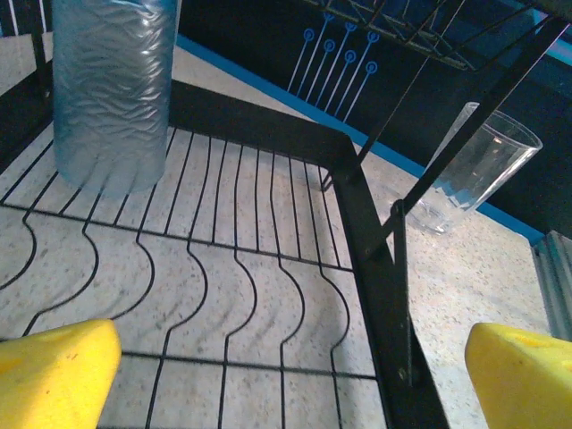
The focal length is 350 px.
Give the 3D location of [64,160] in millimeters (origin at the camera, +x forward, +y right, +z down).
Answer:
(256, -164, -40)

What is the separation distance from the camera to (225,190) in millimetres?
348

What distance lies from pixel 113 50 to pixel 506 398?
9.46 inches

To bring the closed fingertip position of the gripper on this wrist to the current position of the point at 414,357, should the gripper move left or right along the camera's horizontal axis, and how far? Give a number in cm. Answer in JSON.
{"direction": "right", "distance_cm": 7.6}

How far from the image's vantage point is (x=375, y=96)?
54.2cm

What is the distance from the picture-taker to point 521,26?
428 millimetres

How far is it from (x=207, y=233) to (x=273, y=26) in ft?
1.331

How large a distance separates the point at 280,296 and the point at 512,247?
35.9 centimetres

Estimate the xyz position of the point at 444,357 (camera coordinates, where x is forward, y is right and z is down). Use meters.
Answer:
(0.292, 0.134, 0.121)

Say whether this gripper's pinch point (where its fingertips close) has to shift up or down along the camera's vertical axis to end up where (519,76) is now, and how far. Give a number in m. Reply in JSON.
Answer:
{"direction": "up", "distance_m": 0.101}

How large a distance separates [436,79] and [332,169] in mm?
240

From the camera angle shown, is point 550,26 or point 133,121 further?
point 133,121

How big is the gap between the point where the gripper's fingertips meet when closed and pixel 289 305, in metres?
0.187

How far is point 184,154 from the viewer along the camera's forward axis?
36.8 cm

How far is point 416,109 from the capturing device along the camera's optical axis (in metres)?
0.528

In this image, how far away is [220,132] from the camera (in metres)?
0.368

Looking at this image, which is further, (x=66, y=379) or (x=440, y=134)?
(x=440, y=134)

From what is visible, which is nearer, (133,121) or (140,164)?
(133,121)

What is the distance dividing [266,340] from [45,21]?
0.492 meters

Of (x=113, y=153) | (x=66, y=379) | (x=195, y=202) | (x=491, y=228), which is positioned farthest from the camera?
(x=491, y=228)

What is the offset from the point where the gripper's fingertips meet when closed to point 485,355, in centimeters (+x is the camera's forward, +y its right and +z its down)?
(-0.9, 4.8, 0.0)

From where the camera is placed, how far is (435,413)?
0.606ft

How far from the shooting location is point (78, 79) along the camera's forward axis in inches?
8.42

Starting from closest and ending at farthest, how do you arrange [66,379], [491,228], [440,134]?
[66,379]
[491,228]
[440,134]

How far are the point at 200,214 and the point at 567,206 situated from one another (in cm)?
53.1

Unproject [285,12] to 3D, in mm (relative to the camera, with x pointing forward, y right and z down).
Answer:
(533, -1, -310)

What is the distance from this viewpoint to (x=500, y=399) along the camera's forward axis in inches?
3.13
